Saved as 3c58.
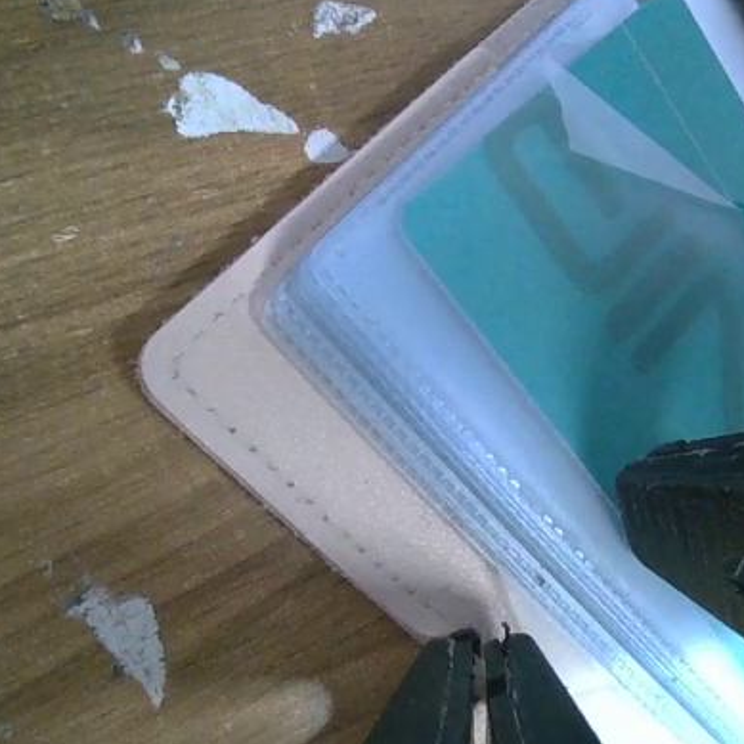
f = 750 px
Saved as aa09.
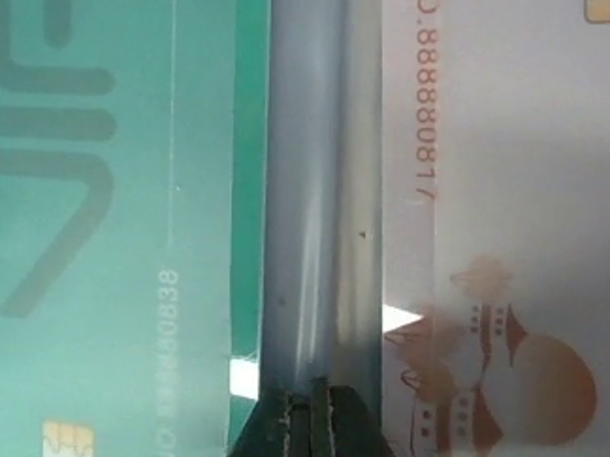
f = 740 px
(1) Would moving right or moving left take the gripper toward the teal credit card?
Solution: left
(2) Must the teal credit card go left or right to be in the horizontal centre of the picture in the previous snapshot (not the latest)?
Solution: left
